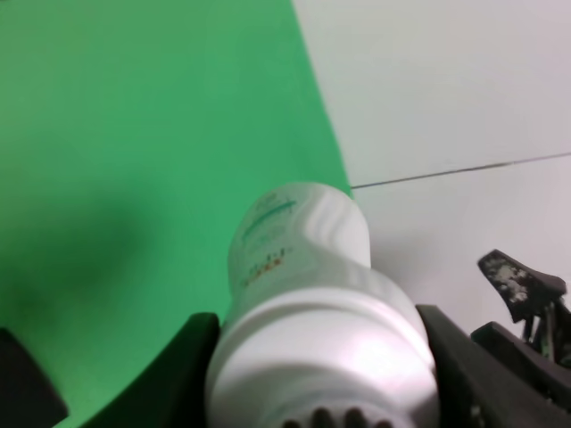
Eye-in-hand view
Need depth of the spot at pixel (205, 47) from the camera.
0.535 meters

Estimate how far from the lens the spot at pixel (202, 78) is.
0.524 meters

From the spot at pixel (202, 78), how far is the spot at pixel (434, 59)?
0.308 meters

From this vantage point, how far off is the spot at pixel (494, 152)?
0.717 meters

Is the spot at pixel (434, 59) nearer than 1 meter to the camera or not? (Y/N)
Y

